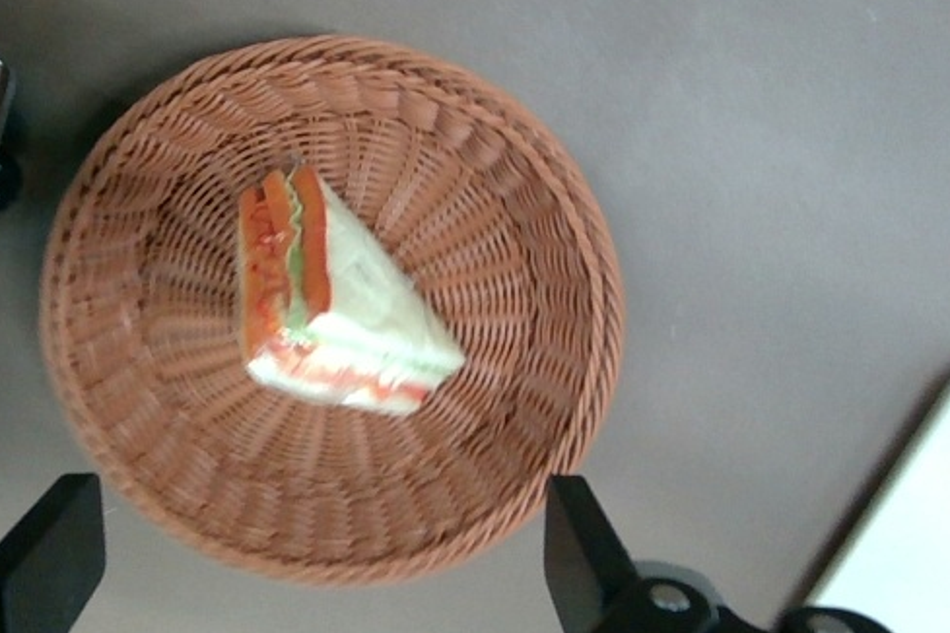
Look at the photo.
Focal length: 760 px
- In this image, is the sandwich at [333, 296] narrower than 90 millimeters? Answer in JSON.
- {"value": false}
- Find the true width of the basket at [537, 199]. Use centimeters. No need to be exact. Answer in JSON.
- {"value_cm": 29}
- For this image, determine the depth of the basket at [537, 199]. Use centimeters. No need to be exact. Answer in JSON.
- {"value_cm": 37}
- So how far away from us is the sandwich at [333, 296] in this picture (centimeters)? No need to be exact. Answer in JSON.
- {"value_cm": 30}
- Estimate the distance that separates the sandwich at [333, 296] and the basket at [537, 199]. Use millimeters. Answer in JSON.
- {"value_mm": 127}
